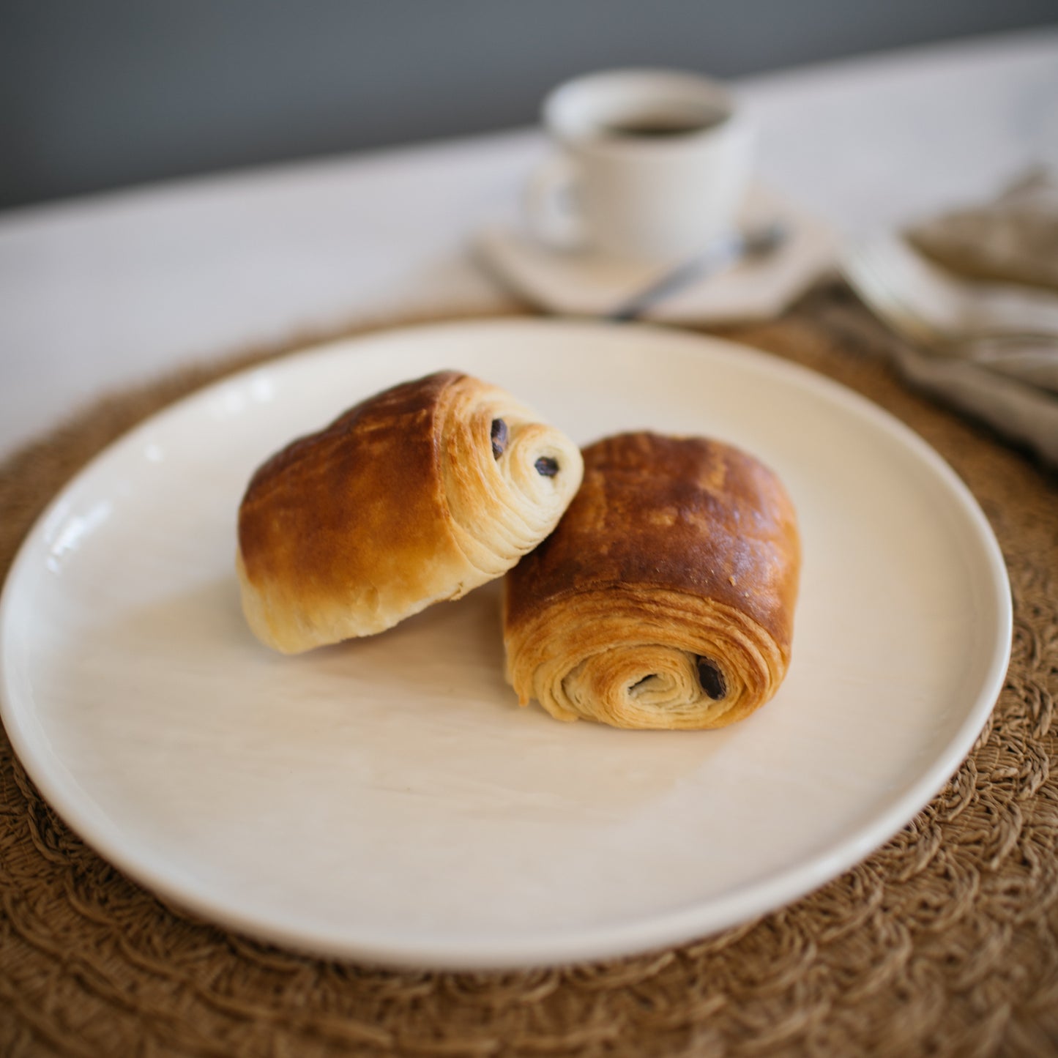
[INFO] the cup handle near x=556, y=203 grasp width (centimeters): 2.2
[INFO] range the metal spoon near x=701, y=268 to the white coffee cup near x=641, y=164 (centimeters): 4.8
[INFO] the white coffee cup near x=641, y=164 width (centimeters): 7.9
[INFO] longest extent of the golden brown pastry near x=398, y=511 (centimeters): 10.0
[INFO] true width of the golden brown pastry near x=398, y=511 (centimeters): 5.9
[INFO] further back: the white coffee cup near x=641, y=164 or the golden brown pastry near x=398, y=511: white coffee cup
